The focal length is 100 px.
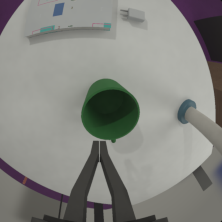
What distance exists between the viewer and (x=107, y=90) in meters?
0.231

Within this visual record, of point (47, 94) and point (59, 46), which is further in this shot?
point (47, 94)

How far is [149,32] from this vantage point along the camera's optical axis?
18.2 centimetres

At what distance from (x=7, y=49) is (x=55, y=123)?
278 millimetres

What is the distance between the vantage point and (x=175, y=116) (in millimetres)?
300

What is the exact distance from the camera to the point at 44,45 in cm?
16.4

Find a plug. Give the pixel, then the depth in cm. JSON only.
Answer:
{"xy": [134, 15], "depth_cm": 14.7}

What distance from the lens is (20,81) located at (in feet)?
0.610

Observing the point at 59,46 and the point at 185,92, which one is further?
the point at 185,92

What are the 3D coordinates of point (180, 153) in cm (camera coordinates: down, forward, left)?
(22.8, 42.0, -37.8)

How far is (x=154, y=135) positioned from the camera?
321mm

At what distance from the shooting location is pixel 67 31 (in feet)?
0.527

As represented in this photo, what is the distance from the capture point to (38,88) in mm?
205

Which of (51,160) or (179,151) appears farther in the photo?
(179,151)

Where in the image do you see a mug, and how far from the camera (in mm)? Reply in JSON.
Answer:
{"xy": [109, 110], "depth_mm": 254}

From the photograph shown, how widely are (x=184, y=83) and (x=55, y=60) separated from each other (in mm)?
367

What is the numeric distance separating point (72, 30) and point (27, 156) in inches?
19.83

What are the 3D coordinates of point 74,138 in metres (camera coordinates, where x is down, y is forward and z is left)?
(0.085, 0.284, 0.108)

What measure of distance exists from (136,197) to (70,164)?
0.773 metres
